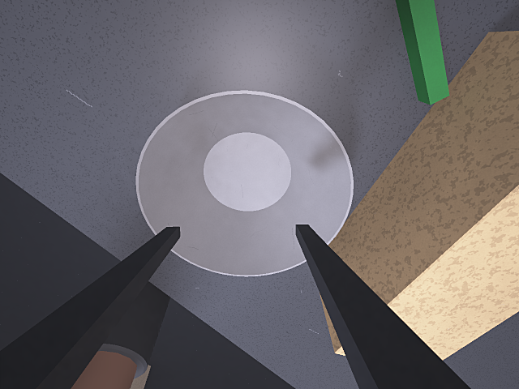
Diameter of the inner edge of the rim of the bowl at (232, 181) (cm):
13.0
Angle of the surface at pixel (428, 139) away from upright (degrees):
0
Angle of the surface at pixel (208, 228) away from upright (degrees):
40
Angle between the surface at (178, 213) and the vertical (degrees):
39
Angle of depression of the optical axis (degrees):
59
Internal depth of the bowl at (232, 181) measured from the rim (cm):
4.0
